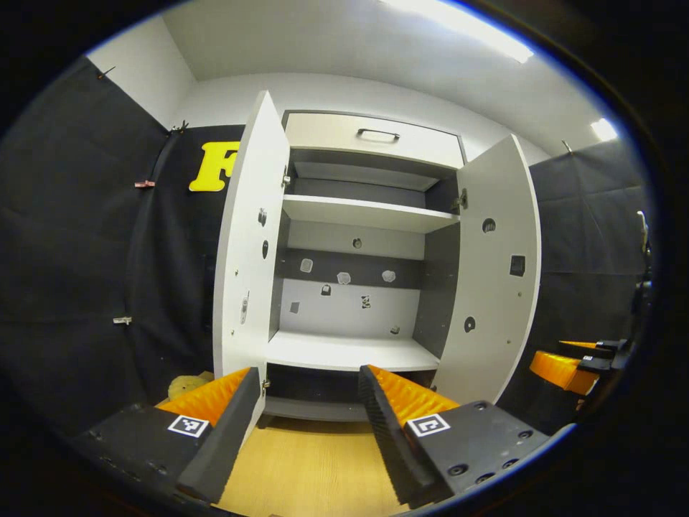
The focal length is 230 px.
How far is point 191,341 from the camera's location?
0.699 meters

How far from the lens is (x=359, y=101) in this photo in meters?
0.949

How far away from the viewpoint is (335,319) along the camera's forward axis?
27.11 inches

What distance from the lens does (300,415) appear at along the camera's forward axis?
0.448 m

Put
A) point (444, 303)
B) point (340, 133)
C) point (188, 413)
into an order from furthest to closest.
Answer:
1. point (444, 303)
2. point (340, 133)
3. point (188, 413)

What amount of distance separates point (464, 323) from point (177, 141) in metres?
1.321

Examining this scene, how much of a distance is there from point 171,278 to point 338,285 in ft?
2.116

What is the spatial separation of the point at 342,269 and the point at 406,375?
1.381 feet

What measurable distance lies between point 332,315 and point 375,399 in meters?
0.615

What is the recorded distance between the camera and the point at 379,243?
2.343 feet

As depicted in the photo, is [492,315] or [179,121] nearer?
[492,315]

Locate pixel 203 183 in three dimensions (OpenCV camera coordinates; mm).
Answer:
(-547, -348, 743)

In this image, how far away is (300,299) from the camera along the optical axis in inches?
26.80

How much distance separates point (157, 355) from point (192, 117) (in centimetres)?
133.7

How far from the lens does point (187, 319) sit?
0.702m

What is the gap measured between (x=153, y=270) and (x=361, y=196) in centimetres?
86.3

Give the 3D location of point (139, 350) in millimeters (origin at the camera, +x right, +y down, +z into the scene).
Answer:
(-904, 481, 646)

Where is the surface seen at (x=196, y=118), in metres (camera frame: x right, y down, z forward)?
(-0.703, -0.822, 0.772)

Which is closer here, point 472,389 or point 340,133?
point 472,389

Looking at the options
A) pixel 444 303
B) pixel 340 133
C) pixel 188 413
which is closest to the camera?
pixel 188 413

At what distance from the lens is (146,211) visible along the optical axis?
0.678 meters

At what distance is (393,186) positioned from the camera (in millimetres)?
716

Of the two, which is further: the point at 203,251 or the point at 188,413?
the point at 203,251
